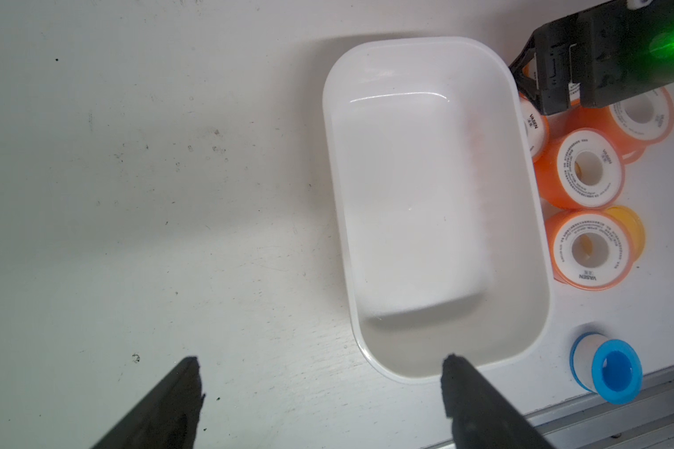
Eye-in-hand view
<question>Does the orange sealing tape spool at [580, 171] sit on the left-hand side of the gripper in this picture? (yes/no)</question>
<answer>no</answer>
